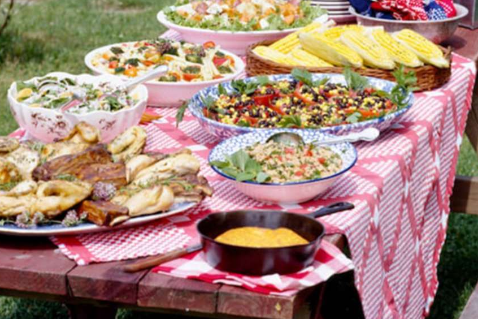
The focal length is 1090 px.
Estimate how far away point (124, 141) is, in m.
2.29
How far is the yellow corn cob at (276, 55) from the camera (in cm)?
294.1
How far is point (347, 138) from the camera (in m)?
2.33
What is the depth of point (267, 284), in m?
1.85
